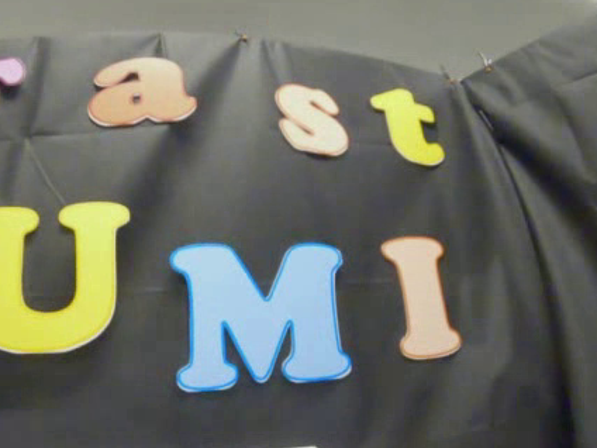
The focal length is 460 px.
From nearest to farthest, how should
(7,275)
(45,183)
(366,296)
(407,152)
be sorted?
1. (7,275)
2. (45,183)
3. (366,296)
4. (407,152)

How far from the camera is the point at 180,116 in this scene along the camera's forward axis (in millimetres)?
1079

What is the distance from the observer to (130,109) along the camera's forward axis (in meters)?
1.052

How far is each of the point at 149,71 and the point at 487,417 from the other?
1.307 meters

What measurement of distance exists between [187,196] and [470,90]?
3.915ft

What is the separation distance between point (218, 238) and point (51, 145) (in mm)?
462

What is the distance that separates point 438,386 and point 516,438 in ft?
0.951

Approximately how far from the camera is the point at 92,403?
71.8 centimetres

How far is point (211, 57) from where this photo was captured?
1198 mm

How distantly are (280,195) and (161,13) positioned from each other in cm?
187.5

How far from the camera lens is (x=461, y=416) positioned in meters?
0.939

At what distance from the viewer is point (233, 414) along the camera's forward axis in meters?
0.821

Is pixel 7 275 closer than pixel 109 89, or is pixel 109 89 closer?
pixel 7 275

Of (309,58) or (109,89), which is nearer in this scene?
(109,89)

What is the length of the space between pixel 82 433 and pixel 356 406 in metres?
0.582

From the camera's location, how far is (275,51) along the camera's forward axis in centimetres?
127.3

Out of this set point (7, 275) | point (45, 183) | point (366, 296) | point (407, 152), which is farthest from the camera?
point (407, 152)

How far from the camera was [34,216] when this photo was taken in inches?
32.37

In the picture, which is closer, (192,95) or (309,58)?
(192,95)

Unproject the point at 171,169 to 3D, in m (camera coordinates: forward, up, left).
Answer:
(0.993, 0.146, 0.278)

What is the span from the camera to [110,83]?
106.8 cm

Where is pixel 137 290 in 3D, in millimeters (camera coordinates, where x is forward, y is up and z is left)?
(848, -148, 321)

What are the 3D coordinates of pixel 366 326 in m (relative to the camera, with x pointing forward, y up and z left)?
(0.994, -0.250, -0.160)
